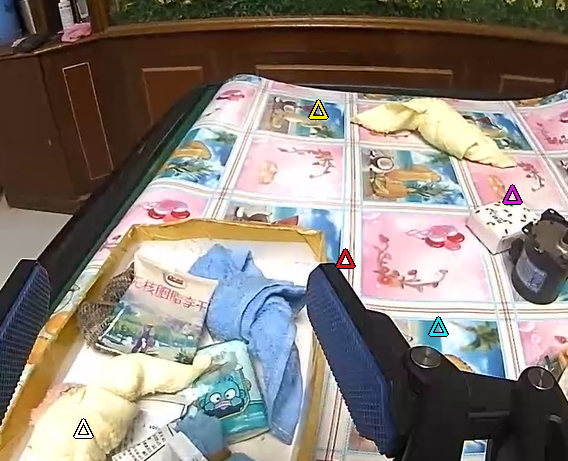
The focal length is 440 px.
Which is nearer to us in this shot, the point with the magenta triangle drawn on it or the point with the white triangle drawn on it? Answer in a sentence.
From the camera's viewpoint, the closer of the point with the magenta triangle drawn on it and the point with the white triangle drawn on it is the point with the white triangle drawn on it.
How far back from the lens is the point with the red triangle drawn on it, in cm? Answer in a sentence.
Seen from the camera, the point with the red triangle drawn on it lies at a depth of 42.2 centimeters.
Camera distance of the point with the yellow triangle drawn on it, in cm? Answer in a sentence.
The estimated depth of the point with the yellow triangle drawn on it from the camera is 68.8 centimeters.
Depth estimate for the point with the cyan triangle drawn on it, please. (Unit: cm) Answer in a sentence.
The distance between the lens and the point with the cyan triangle drawn on it is 35.4 centimeters.
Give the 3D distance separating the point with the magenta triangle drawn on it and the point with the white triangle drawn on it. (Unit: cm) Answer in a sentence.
A straight line from the point with the magenta triangle drawn on it to the point with the white triangle drawn on it would be 51.2 centimeters long.
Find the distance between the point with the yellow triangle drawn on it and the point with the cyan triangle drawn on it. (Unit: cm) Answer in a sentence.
The direct distance between the point with the yellow triangle drawn on it and the point with the cyan triangle drawn on it works out to 44.0 centimeters.
